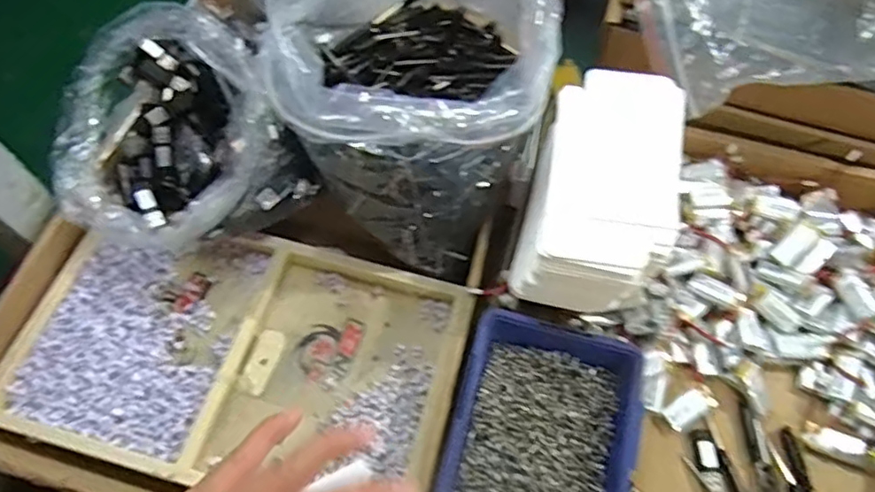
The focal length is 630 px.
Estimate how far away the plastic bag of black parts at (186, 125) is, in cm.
53.2
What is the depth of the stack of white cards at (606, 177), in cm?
49.5
